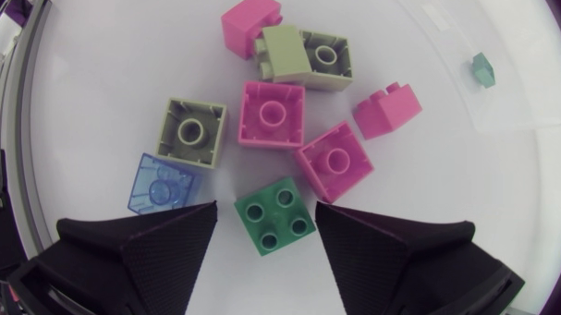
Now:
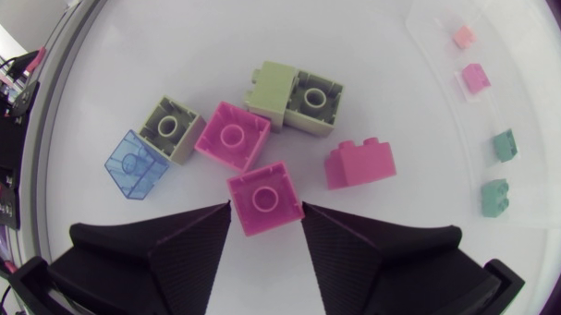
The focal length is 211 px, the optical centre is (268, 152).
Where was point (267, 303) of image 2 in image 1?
hidden
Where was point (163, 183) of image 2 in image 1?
[201, 196]
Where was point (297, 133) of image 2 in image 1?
[319, 95]
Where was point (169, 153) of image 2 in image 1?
[207, 160]
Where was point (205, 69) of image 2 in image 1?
[196, 58]
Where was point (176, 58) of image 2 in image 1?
[155, 56]
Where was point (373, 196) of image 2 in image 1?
[400, 133]
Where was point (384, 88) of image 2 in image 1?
[374, 34]
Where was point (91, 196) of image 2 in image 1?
hidden
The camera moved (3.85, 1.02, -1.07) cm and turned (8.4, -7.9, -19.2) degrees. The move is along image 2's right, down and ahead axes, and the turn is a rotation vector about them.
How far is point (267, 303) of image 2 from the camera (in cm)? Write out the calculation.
Match in image 1: hidden, so can't triangulate
Estimated depth ≈ 10.8 cm
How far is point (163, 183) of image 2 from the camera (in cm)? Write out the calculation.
Match in image 1: (201, 196)
Lens distortion: too large to triangulate
Estimated depth ≈ 12.7 cm
